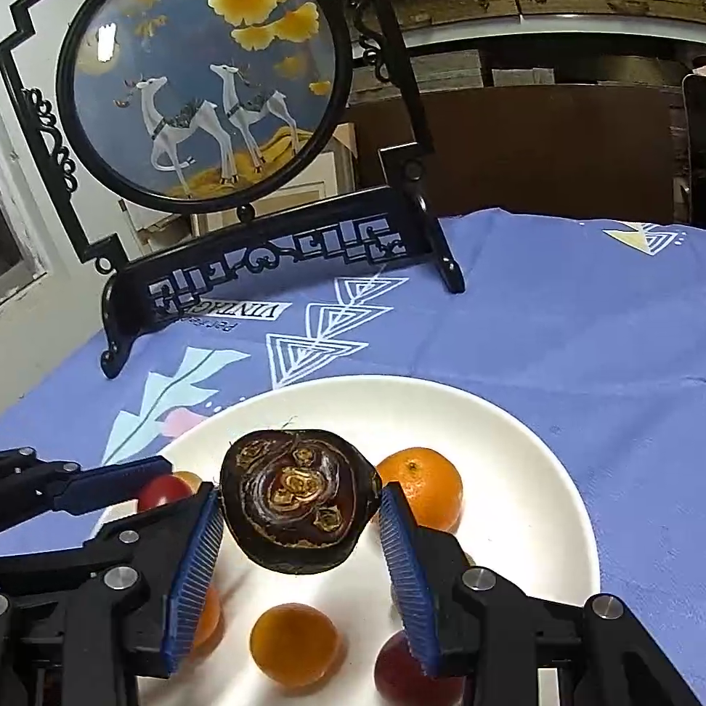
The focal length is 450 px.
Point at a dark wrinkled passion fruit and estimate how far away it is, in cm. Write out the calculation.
Position in the image: (300, 511)
Opposite edges: (222, 502), (379, 502)
Span in the image = 379 − 222 = 157 px
Real span ≈ 4.0 cm
Distance = focal length × real span / span in the image = 450 × 4.0 / 157 = 11.5 cm
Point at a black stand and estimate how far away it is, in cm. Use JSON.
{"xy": [205, 75], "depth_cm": 35.7}
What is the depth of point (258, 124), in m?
0.386
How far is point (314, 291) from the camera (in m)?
0.486
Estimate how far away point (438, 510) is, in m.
0.185
